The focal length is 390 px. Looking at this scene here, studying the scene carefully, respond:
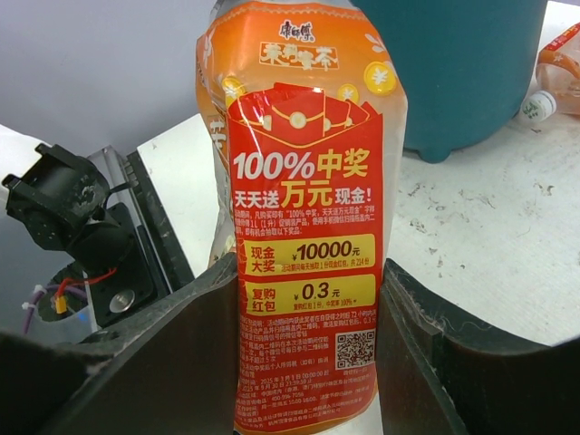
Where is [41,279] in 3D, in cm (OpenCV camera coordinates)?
(-32.5, 8.1, 53.5)

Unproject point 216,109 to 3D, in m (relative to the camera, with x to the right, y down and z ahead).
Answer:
(-0.022, -0.033, 0.122)

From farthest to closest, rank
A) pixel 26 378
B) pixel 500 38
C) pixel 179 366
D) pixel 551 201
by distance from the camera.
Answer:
pixel 551 201, pixel 500 38, pixel 179 366, pixel 26 378

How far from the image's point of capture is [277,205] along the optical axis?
0.377 feet

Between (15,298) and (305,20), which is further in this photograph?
(15,298)

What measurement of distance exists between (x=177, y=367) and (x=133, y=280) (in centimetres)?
41.8

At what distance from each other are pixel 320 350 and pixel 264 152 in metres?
0.064

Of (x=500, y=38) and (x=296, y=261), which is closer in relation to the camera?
(x=296, y=261)

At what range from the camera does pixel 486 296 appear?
327 mm

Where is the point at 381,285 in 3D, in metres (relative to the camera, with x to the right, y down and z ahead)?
(0.029, 0.021, 0.122)

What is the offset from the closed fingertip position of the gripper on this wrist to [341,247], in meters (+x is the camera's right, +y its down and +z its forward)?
(0.008, -0.009, -0.029)

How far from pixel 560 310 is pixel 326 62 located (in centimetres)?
30.3

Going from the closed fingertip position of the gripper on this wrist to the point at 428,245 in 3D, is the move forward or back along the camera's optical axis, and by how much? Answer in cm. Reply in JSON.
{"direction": "forward", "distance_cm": 23.2}

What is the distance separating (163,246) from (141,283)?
68mm

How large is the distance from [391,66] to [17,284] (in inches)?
23.34

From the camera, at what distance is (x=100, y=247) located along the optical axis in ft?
1.508

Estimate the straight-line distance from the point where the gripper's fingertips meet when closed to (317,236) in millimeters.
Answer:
33

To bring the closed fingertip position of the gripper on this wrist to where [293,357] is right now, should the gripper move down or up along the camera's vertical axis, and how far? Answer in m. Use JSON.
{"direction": "down", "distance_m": 0.026}

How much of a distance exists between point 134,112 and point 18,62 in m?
0.172

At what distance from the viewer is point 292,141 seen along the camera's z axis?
11.3 cm

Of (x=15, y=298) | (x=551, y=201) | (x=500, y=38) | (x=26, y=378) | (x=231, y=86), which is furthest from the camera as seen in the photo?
(x=15, y=298)

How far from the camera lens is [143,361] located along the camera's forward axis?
0.199 ft

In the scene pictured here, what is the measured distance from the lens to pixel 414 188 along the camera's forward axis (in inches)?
17.21

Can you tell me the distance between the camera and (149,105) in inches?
28.07

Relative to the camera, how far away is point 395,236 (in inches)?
15.81

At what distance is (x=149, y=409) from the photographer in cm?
6.6

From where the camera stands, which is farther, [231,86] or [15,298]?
[15,298]
